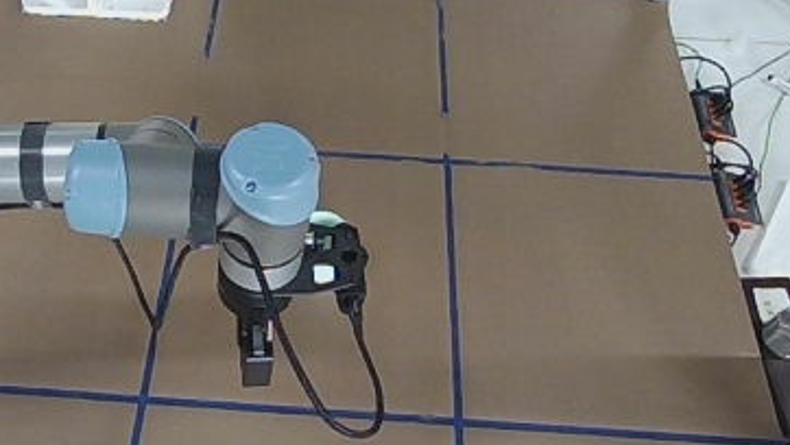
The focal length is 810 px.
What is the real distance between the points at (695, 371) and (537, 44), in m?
0.60
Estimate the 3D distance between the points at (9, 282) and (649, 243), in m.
0.91
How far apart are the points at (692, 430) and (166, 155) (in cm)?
78.1
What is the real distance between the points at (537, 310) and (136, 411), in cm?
54.7
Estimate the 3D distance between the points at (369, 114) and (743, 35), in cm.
77.4
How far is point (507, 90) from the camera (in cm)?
132.2
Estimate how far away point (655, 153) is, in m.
1.25
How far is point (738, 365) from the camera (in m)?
1.05
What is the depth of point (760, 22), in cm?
156.3
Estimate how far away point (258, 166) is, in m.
0.60
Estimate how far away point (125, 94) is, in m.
1.31
